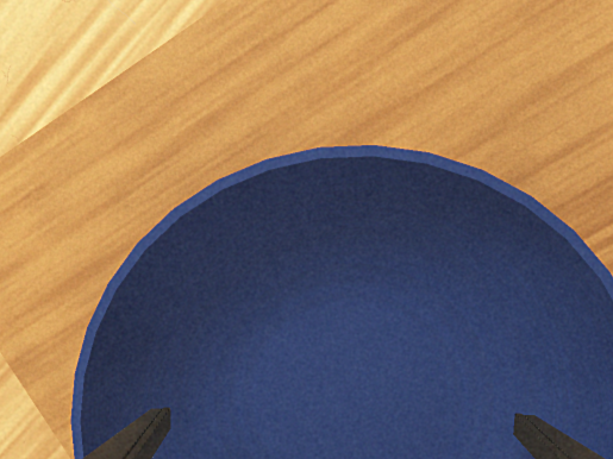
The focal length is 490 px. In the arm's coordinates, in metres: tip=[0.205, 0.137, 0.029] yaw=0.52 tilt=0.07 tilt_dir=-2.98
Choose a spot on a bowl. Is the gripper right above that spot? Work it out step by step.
Bowl: pixel (362, 371)
Where the gripper would land: (341, 385)
Offset right in the image ≈ 0.007 m
Offset up in the image ≈ 0.006 m
Image right, in the arm's axes = (cos(yaw), sin(yaw)) = (cos(0.52), sin(0.52)) = (0.868, 0.497)
Image up, in the arm's axes = (-sin(yaw), cos(yaw)) = (-0.497, 0.868)
Move = offset right × image right + offset up × image up = 0.007 × (0.868, 0.497) + 0.006 × (-0.497, 0.868) = (0.003, 0.009) m
Goal = tip + move = (0.205, 0.137) + (0.003, 0.009) = (0.208, 0.146) m
Length of the move = √(0.003² + 0.009²) = 0.009 m
Lined up (within 0.02 m)? 0.009 < 0.02, so yes
